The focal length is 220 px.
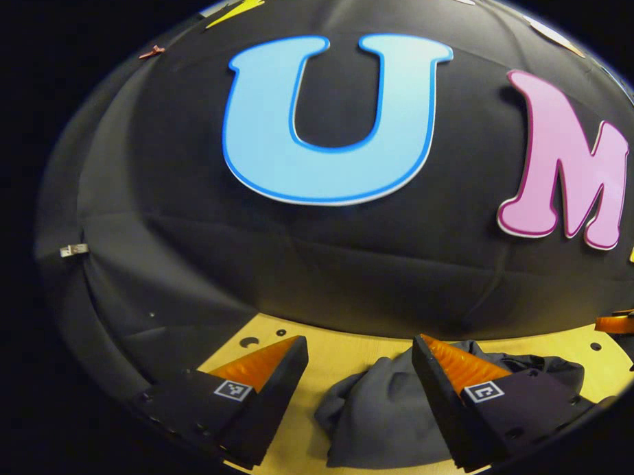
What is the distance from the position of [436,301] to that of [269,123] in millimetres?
399

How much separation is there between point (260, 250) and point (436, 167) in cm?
29.9

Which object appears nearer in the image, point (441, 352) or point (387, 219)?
point (441, 352)

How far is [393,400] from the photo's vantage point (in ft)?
0.801

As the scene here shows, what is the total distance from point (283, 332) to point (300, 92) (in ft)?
1.697

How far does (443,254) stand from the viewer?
26.3 centimetres

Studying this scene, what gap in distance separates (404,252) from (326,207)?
0.127 metres

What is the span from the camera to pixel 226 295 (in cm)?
49.2

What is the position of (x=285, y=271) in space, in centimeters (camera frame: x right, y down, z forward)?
(-5.6, 6.4, 37.1)

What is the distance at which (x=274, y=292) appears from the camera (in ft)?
1.384

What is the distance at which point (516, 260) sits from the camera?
0.224 m

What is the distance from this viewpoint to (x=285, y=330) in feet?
1.538

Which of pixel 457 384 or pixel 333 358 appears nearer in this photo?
pixel 457 384

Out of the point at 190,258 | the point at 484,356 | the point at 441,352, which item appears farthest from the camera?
the point at 190,258

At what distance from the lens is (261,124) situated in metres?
0.263

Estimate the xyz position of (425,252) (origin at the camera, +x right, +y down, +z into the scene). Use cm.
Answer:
(14.5, 2.3, 27.1)

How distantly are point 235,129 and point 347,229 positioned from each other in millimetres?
240

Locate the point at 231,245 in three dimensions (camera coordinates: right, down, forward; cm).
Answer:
(-15.7, 1.6, 38.0)

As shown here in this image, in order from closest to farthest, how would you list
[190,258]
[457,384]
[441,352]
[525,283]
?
[457,384], [441,352], [525,283], [190,258]

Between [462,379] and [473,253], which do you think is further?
[473,253]

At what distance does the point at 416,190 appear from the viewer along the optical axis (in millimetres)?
240

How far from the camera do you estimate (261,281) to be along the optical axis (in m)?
0.412

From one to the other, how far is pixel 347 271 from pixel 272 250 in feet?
0.415
